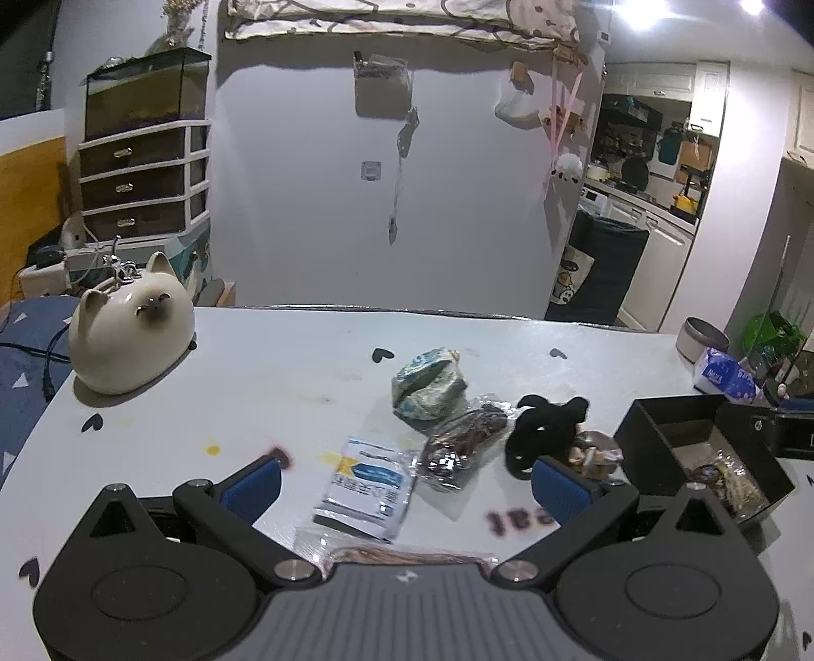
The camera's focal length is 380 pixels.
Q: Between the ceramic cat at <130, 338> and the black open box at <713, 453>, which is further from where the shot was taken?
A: the black open box
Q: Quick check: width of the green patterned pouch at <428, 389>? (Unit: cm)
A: 7.4 cm
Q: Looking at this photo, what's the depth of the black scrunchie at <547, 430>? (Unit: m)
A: 0.336 m
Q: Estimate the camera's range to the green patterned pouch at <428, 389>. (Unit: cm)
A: 37.3 cm
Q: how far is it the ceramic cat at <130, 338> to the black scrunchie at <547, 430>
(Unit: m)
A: 0.434 m
